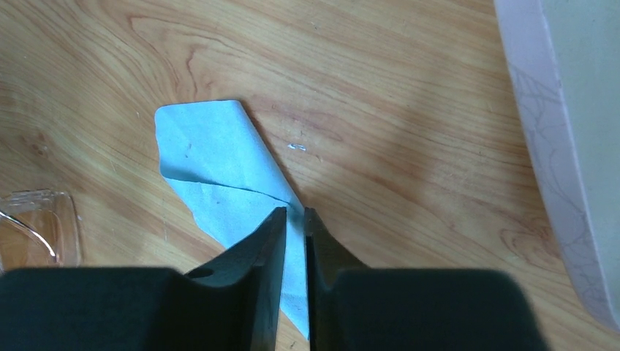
Tell which is farther away: the sunglasses seen at (37,227) or point (368,51).
Answer:
sunglasses seen at (37,227)
Point (586,263) and the light blue cloth seen at (220,168): which one is nearer to the camera?
Answer:
point (586,263)
How far apart, point to point, are the light blue cloth seen at (220,168) and the sunglasses seen at (37,227), in cm?
Answer:
15.7
Any idea how far point (368,51) is from point (296,312), in cm?
Answer:
13.9
Please compare point (417,129) and point (296,312) and say which is nearer to the camera.
Answer:
point (417,129)
